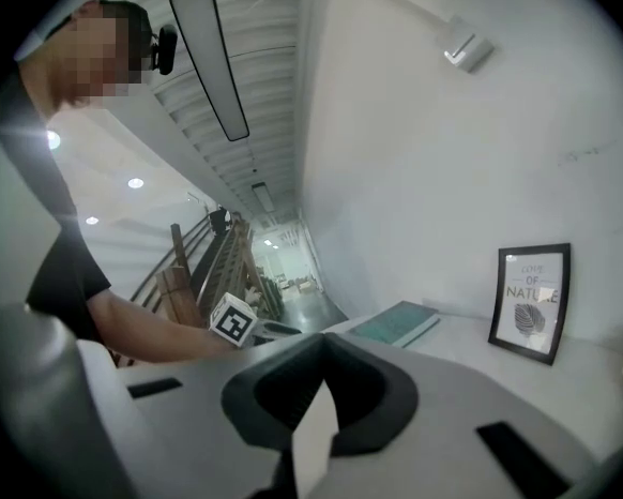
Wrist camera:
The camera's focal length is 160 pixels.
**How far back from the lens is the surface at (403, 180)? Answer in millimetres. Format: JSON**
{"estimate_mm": 475}

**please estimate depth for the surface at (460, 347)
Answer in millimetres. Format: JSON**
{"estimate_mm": 243}

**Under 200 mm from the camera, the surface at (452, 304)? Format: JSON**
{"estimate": false}

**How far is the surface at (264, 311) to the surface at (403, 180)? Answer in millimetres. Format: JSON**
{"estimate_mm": 2598}

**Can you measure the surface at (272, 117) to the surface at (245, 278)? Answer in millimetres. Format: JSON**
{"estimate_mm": 2446}

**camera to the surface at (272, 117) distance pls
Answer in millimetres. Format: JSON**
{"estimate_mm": 1463}

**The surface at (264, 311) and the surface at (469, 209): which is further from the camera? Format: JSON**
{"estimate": "surface at (264, 311)"}

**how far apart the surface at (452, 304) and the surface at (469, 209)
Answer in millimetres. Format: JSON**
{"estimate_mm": 297}

